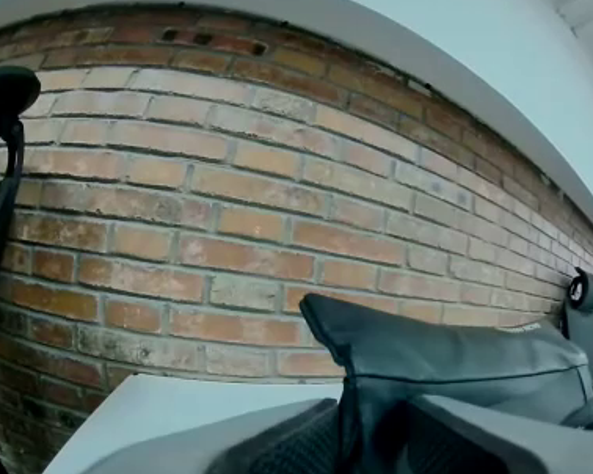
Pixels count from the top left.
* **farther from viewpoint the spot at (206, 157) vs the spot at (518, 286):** the spot at (518, 286)
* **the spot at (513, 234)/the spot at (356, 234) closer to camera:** the spot at (356, 234)
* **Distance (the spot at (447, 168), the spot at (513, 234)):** 31.5 centimeters
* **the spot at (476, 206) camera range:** 49.5 centimeters
